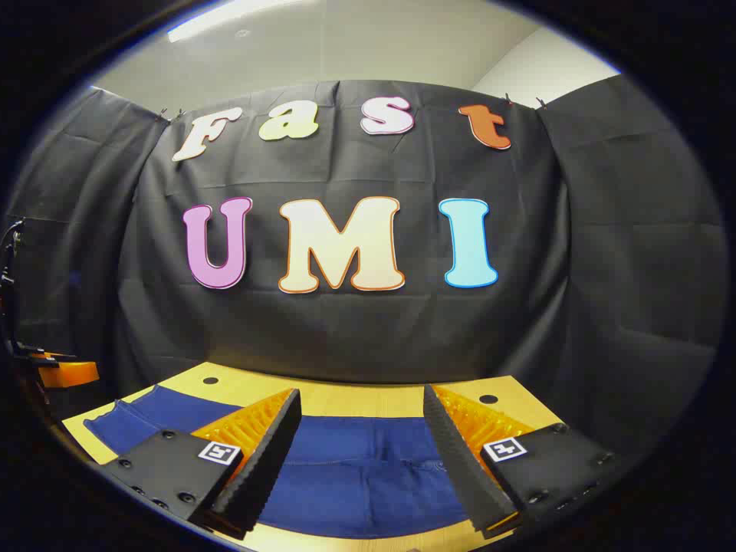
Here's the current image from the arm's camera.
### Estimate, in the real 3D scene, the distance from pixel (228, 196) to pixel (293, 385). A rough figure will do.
Roughly 630 mm in a straight line.

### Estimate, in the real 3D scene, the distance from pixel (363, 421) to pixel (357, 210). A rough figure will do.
Roughly 568 mm in a straight line.

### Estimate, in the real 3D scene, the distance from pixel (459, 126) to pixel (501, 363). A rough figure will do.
Roughly 890 mm in a straight line.

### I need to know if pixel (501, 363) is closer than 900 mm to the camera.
Yes.

